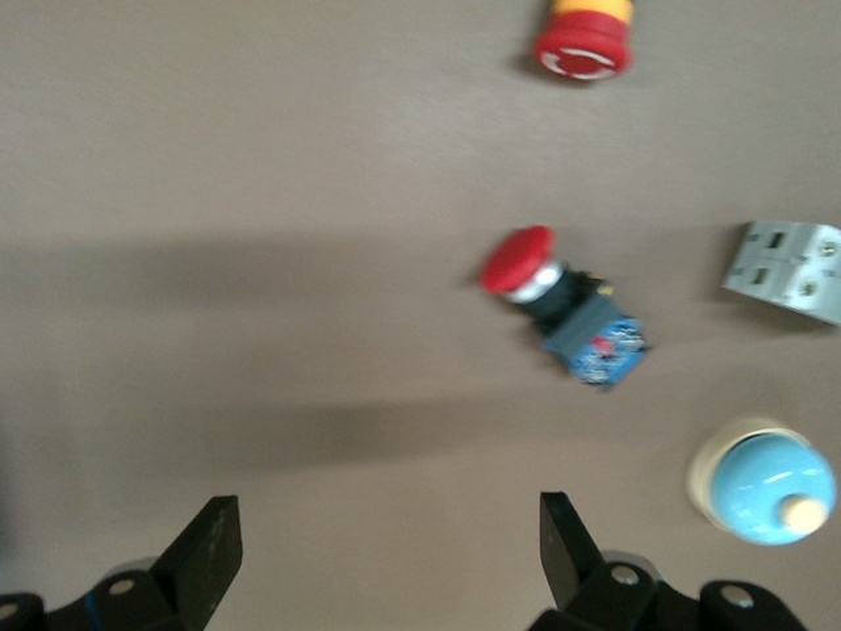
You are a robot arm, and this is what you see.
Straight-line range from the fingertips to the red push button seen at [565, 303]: 11.5 centimeters.
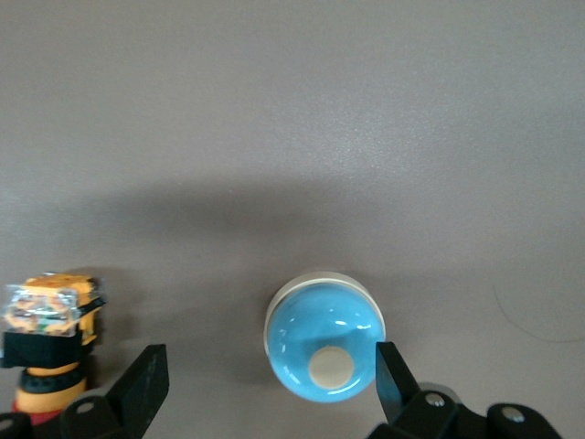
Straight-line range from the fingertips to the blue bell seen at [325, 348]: 2.5 centimeters.
